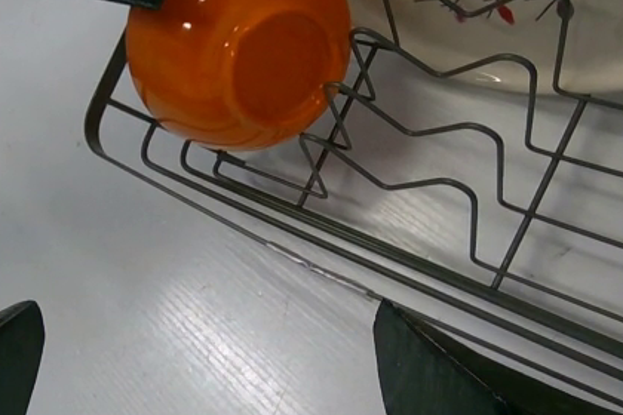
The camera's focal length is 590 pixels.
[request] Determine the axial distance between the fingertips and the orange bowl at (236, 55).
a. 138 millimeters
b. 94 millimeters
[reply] a.
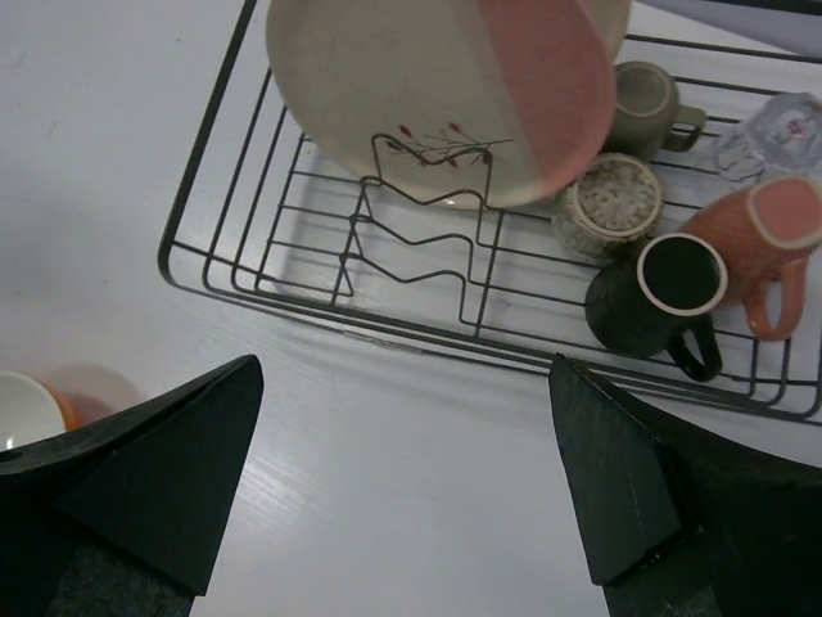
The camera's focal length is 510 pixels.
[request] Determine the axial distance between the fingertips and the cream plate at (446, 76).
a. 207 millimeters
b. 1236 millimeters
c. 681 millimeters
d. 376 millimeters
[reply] a.
